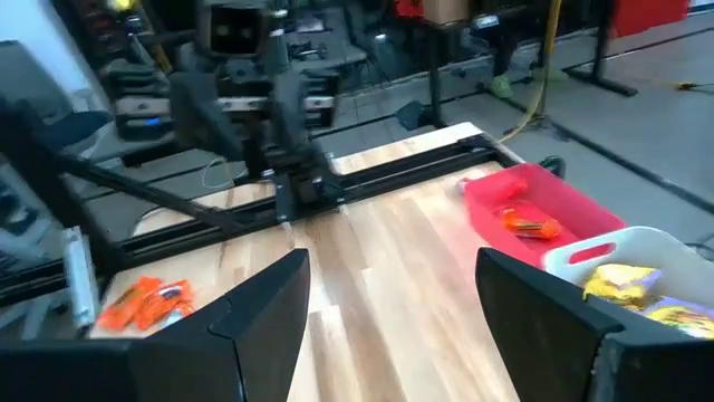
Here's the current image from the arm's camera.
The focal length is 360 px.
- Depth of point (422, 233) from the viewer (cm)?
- 57.3 cm
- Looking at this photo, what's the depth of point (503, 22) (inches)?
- 84.4 in
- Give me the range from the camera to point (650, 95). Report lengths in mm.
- 2542 mm
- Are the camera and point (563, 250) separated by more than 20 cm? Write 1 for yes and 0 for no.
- 1
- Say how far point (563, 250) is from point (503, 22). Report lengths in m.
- 2.164 m
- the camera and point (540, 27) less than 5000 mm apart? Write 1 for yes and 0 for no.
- 1
